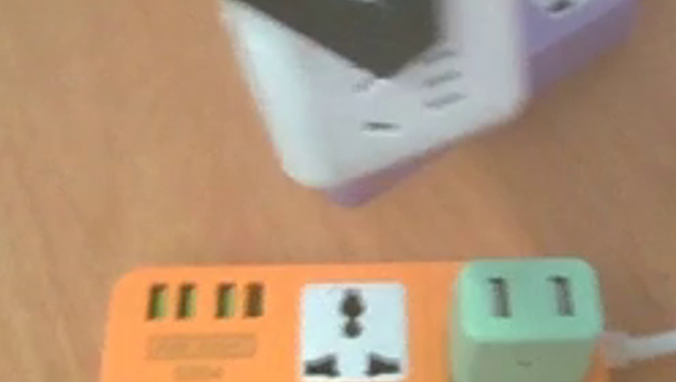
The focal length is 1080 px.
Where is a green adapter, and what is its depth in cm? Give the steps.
Position in the image: (524, 326)
Edges: (451, 327), (603, 327)
Size in pixels = 603 − 451 = 152 px
Real size ≈ 4.3 cm
Distance = focal length × real size / size in pixels = 1080 × 4.3 / 152 = 30.6 cm
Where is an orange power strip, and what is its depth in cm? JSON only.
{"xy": [303, 345], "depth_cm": 33.8}
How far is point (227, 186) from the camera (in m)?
0.408
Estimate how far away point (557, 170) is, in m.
0.421
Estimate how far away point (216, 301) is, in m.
0.346
